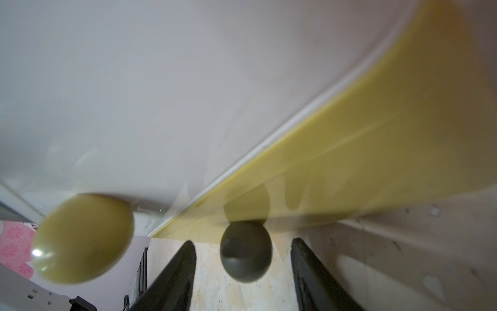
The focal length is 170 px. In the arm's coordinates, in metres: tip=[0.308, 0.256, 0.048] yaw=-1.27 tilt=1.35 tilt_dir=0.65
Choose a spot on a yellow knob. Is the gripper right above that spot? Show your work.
Yellow knob: pixel (81, 240)
Going straight down, the gripper lands at: (244, 250)
Error right in the picture ≈ 0.007 m, after correcting for the viewing angle (in raw pixels, the point is left of the landing spot)
Error up in the picture ≈ -0.007 m, after correcting for the viewing angle (in raw pixels, the point is above the landing spot)
Picture right, in the arm's axes = (cos(yaw), sin(yaw)) = (cos(-1.27), sin(-1.27)) = (0.296, -0.955)
Picture up, in the arm's axes = (-sin(yaw), cos(yaw)) = (0.955, 0.296)
Move = error right * picture right + error up * picture up = 0.007 * (0.296, -0.955) + (-0.007) * (0.955, 0.296) = (-0.005, -0.009) m
Goal = tip + move = (0.308, 0.256) + (-0.005, -0.009) = (0.303, 0.247) m
Distance to move = sqrt((-0.005)^2 + (-0.009)^2) = 0.010 m
Lined up (within 0.02 m)? 0.010 < 0.02, so yes
